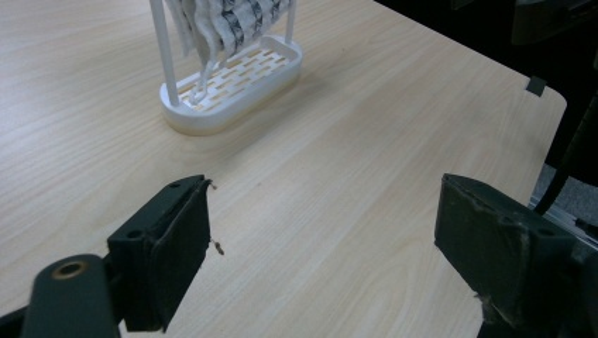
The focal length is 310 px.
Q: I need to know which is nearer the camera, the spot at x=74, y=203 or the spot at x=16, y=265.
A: The spot at x=16, y=265
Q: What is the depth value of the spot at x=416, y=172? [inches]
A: 11.4 in
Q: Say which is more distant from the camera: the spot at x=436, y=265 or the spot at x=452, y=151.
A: The spot at x=452, y=151
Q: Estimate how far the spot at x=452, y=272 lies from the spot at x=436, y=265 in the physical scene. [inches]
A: 0.5 in
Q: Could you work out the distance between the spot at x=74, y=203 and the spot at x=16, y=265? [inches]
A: 1.9 in
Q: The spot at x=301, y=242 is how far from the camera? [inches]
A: 8.9 in
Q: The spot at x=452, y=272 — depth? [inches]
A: 9.1 in
